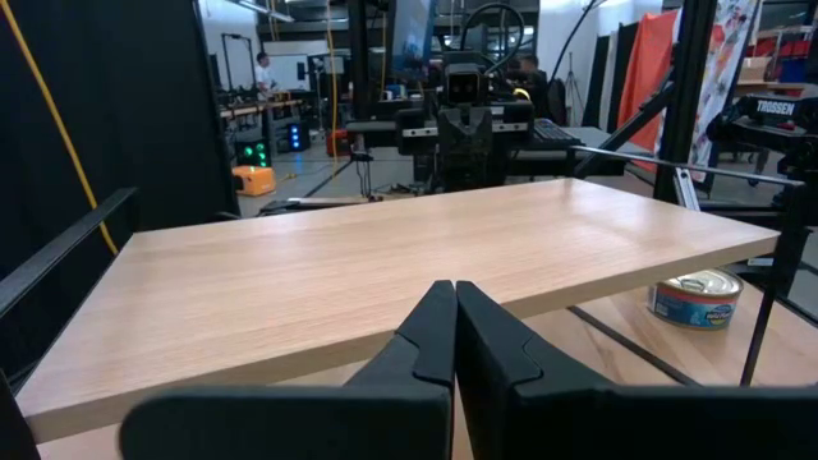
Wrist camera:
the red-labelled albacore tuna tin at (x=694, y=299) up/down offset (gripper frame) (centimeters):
down by 15.4
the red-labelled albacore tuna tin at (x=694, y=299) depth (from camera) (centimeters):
42.4
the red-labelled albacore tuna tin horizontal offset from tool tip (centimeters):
right by 28.1
